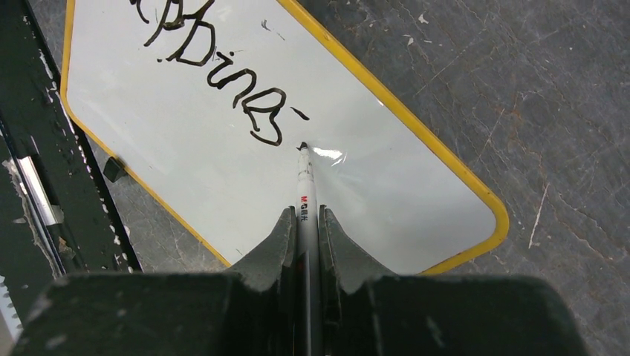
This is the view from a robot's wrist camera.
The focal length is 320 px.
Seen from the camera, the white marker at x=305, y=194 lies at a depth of 15.4 cm.
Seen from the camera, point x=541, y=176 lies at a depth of 32.4 cm.
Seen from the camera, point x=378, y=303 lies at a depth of 3.4 cm.
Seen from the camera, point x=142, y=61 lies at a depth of 21.4 cm.
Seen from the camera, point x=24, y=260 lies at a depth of 30.4 cm.
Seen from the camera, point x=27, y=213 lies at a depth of 30.2 cm.
